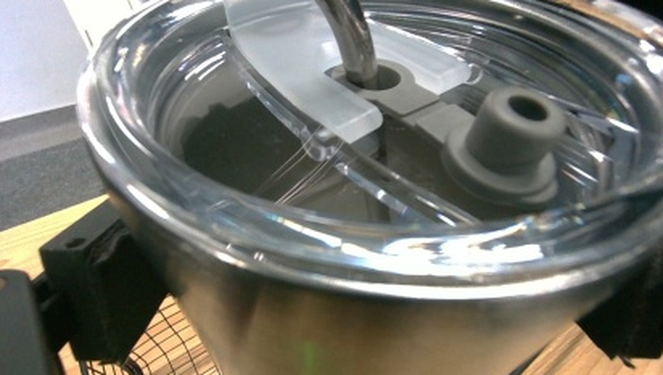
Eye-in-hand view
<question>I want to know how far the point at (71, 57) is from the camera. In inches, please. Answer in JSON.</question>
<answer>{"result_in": 52.4}</answer>
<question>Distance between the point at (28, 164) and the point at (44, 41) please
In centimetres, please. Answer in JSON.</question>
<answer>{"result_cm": 45.0}</answer>
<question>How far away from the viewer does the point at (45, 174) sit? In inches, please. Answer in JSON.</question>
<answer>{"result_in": 47.5}</answer>
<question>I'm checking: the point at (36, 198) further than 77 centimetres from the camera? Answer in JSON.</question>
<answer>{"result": true}</answer>
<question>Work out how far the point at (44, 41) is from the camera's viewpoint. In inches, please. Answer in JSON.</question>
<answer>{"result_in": 49.1}</answer>
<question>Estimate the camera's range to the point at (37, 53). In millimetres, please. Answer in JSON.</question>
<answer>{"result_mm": 1260}</answer>
